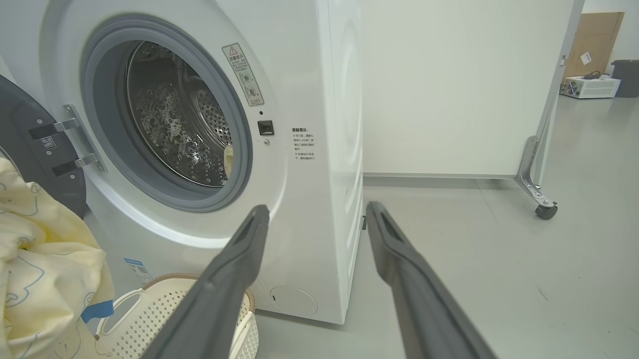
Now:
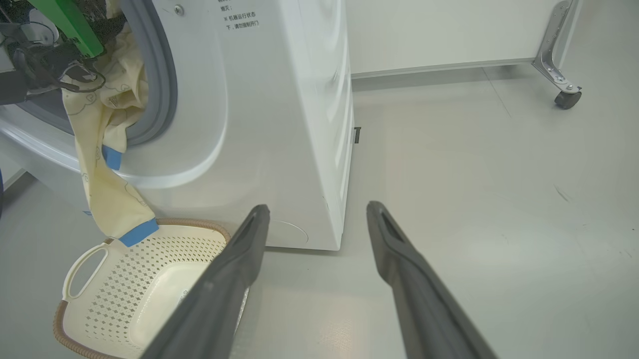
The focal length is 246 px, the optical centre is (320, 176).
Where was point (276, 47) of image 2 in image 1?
[324, 170]
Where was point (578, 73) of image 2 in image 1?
[557, 190]
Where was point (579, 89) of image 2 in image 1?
[554, 204]
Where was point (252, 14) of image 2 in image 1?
[314, 152]
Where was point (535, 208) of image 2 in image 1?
[519, 306]
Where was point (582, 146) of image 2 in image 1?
[560, 253]
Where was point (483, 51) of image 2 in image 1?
[472, 166]
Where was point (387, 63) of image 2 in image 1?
[393, 167]
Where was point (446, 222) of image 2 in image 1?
hidden
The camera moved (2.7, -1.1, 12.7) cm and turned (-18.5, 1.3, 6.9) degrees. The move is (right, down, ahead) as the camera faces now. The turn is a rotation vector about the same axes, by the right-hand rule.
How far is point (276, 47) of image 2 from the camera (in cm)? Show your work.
Match in image 1: (324, 170)
Lens distortion: small
Corrected for the turn = (324, 170) rotated by (18.5, -1.3, -6.9) degrees = (313, 87)
Parallax in y = 87 − 47 = 40 px
Pixels from centre = 87 − 176 = -89 px
Depth = (focal length × move down − pixels from centre × move ahead) ÷ parallax = (246 × (-1.1) − (-89) × 12.7) ÷ 40 = (-270.6 − (-1130.3)) ÷ 40 = 859.7 ÷ 40 = 21.5 cm
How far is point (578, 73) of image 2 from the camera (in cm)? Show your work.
Match in image 1: (557, 190)
Lens distortion: too large to triangulate
Depth by eye ≈ 76.5 cm
